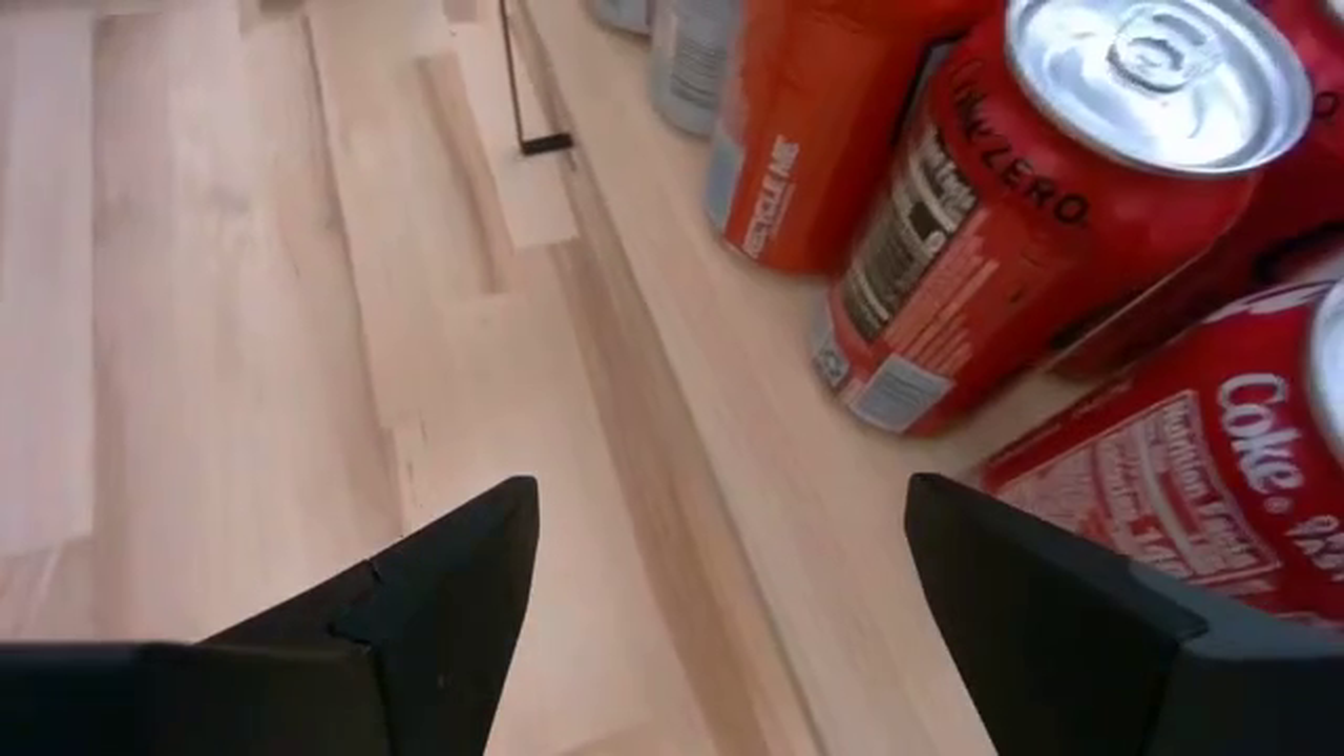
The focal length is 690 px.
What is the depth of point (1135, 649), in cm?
6.3
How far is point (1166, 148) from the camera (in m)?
0.12
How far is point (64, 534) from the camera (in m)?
0.33
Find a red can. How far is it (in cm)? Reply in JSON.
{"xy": [1084, 150], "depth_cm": 12.0}
